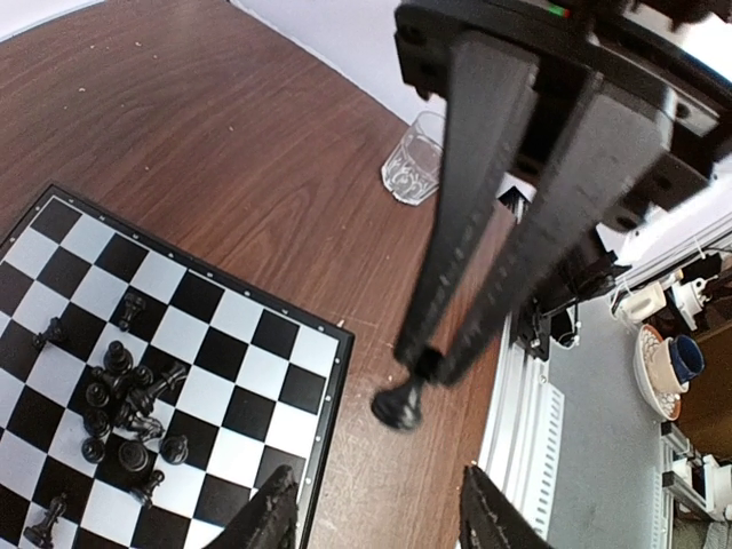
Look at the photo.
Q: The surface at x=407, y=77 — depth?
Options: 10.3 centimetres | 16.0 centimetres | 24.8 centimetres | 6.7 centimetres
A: 10.3 centimetres
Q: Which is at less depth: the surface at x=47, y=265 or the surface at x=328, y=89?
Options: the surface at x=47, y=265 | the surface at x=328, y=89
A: the surface at x=47, y=265
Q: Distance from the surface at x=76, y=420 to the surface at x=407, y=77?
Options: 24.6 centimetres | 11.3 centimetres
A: 24.6 centimetres
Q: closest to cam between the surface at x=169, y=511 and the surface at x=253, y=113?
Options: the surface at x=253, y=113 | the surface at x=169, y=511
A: the surface at x=169, y=511
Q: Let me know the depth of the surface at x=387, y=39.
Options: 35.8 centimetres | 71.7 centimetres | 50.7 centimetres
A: 50.7 centimetres
